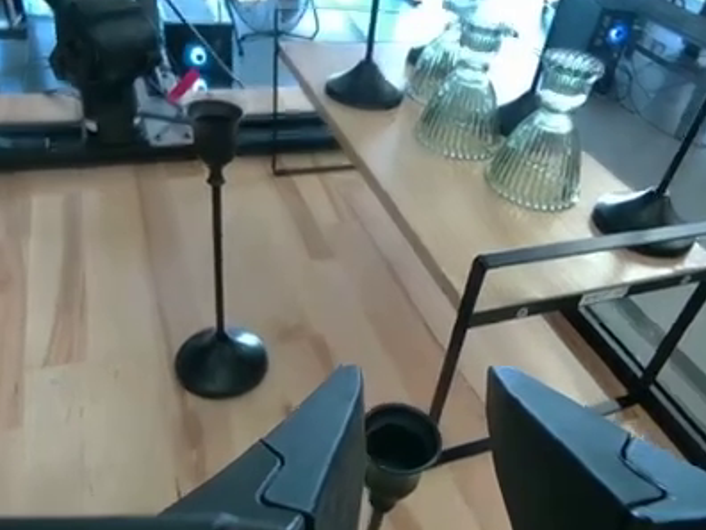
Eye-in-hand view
At what distance from the camera does the short black holder at (220, 357) appear, in centimetres? Just the number.
Answer:
43.0
Whether the short black holder at (220, 357) is to the gripper's right.
Answer:
no
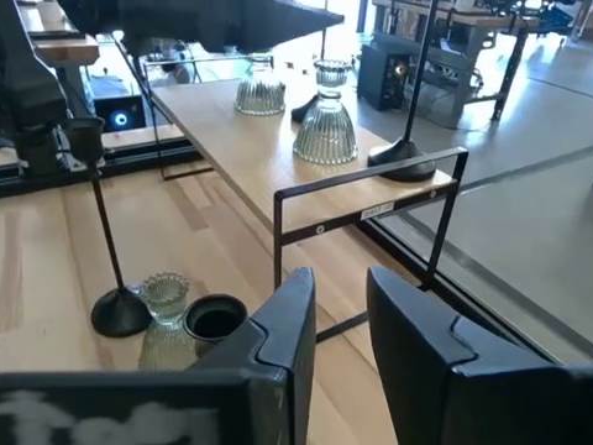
At what distance from the camera does the short black holder at (119, 315) appear, in centimetres? Just the number.
Answer:
39.8
Whether the short black holder at (119, 315) is to the gripper's right.
Answer:
no
